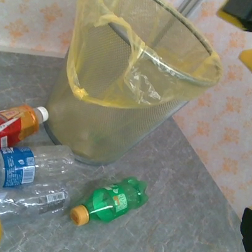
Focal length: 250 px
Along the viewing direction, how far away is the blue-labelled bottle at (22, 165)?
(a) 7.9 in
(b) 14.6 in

b

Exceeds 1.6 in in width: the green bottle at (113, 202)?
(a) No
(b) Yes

b

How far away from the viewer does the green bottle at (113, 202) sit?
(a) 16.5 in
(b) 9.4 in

a

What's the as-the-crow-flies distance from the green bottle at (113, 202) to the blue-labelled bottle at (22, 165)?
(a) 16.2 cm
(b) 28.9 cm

a

